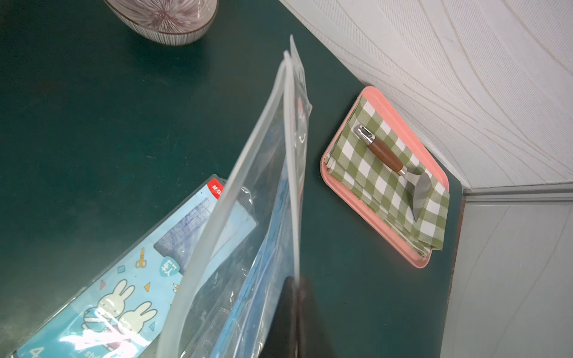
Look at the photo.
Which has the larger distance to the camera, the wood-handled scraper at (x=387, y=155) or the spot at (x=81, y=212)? The wood-handled scraper at (x=387, y=155).
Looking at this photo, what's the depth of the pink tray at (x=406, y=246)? Around 40.0 centimetres.
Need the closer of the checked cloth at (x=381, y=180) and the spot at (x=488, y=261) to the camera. The checked cloth at (x=381, y=180).
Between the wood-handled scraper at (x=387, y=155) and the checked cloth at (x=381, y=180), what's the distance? Around 4.6 centimetres.
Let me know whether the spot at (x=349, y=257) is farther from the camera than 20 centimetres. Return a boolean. True
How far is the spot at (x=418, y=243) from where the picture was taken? Around 41.5 centimetres.
